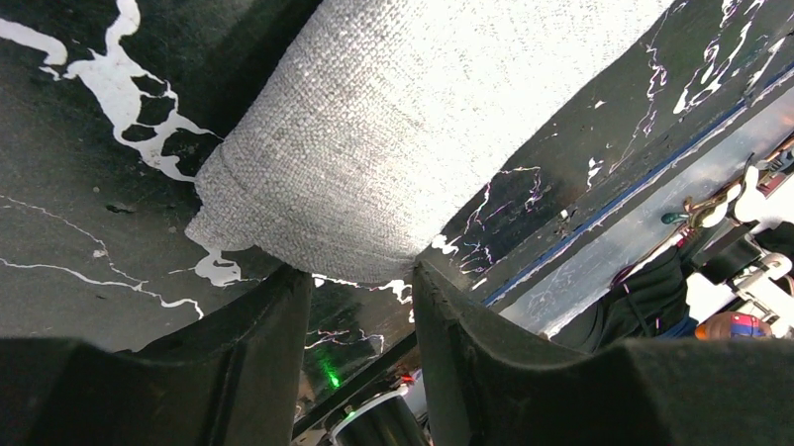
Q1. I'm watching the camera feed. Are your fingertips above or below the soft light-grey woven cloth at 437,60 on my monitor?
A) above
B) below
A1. B)

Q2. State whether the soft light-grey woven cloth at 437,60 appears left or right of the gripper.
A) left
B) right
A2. B)

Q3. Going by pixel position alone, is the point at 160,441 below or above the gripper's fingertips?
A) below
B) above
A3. A)

